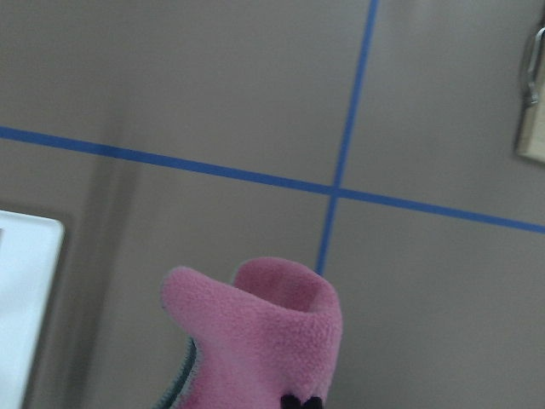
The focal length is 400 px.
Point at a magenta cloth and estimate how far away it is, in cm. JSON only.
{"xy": [266, 331], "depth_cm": 15.4}
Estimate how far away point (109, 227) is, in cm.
37.7
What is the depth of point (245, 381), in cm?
16.0
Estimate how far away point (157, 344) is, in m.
0.399
